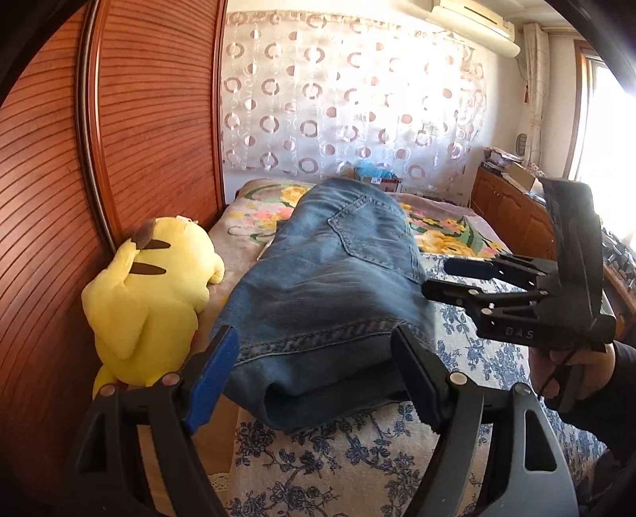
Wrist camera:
### Locate a wooden cabinet with one point.
column 509, row 215

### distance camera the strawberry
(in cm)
Not in view.

### what depth is the blue floral sheet at pixel column 358, row 457 at
(in cm)
Approximately 15.7 centimetres.

### What distance is the spot at pixel column 465, row 132 from the camera at? (in cm)
Approximately 159.4 centimetres.

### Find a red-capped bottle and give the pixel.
Not in view.

### Locate the yellow plush toy and estimate the distance from the camera (cm).
column 151, row 294, 38.4 centimetres

